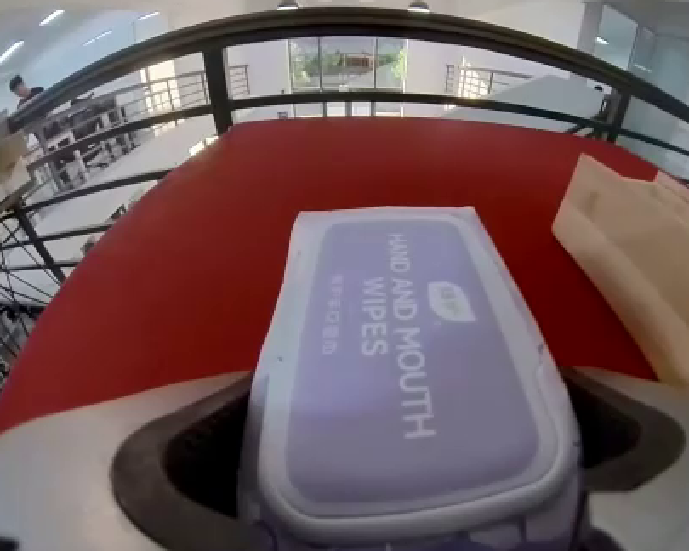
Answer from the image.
> From the camera, how far is point [215, 269]?
[1] 0.13 m
[2] 0.08 m
[3] 0.22 m
[3]
> What is the distance between point [572, 109] and point [489, 162], measured point to point?
[1] 8.54 m
[2] 4.62 m
[3] 1.35 m
[4] 2.50 m
[4]
> In this picture, how far from the camera is point [489, 162]?
[1] 0.34 m
[2] 0.17 m
[1]
